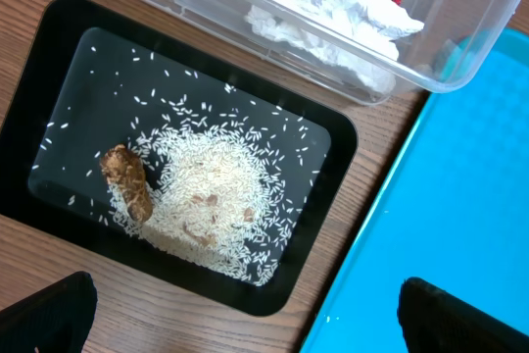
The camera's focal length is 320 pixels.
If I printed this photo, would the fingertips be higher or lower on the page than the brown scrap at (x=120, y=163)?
lower

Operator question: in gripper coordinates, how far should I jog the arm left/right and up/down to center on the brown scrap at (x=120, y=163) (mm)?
left by 108 millimeters and down by 36 millimeters

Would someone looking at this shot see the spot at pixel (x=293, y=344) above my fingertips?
no

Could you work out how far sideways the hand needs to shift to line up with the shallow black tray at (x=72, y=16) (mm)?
left by 145 millimeters

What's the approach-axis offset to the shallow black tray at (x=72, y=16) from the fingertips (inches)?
about 8.7 inches

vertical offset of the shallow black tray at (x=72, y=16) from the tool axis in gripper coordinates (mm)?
up by 77 millimeters

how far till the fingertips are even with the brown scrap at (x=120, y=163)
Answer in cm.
about 17.7 centimeters

